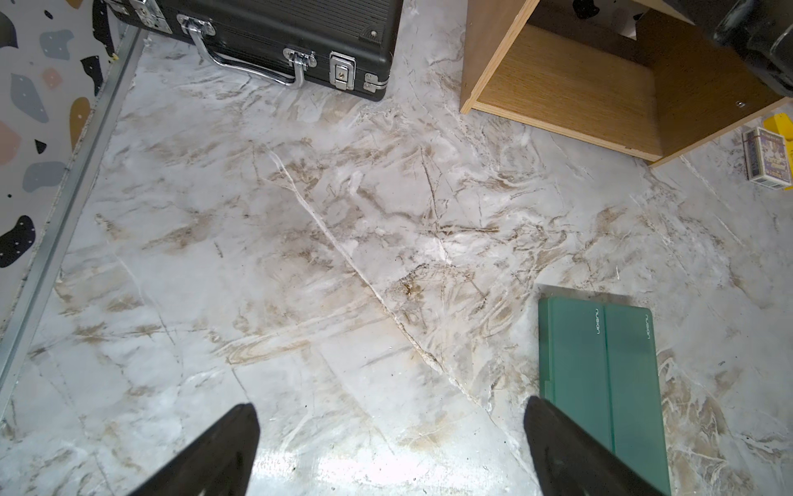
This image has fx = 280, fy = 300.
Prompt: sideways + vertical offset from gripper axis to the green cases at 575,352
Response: The sideways and vertical offset from the gripper's axis to the green cases at 575,352 is 20.2 centimeters to the right and 13.7 centimeters down.

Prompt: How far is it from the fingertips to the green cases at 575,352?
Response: From the fingertips, the distance to the green cases at 575,352 comes to 29.6 centimeters.

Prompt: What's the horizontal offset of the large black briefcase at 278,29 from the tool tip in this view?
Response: Relative to the jaws, the side-to-side position of the large black briefcase at 278,29 is 11.0 centimeters to the left.

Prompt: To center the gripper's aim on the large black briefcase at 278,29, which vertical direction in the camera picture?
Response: To aim directly at the large black briefcase at 278,29, the end effector must shift, in its own camera frame, up.

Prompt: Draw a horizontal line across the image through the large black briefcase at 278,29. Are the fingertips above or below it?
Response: In the image, the fingertips are below the large black briefcase at 278,29.

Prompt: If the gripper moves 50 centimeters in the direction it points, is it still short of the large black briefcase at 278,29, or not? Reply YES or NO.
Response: NO

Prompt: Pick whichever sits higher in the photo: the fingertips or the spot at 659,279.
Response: The spot at 659,279 is higher in the photo.

